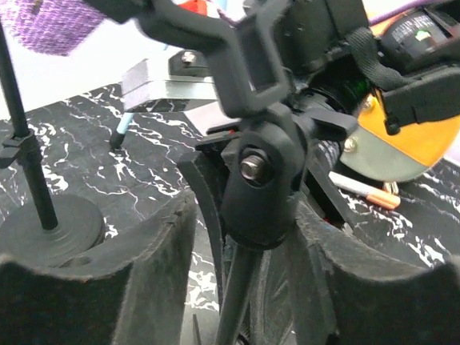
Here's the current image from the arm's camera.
Q: How far away does the tall black stand at [44, 242] sit from the point where this was shot?
A: 14.6 in.
Q: Does the tall black stand at [44, 242] sit on the left-hand side of the gripper in this picture?
A: yes
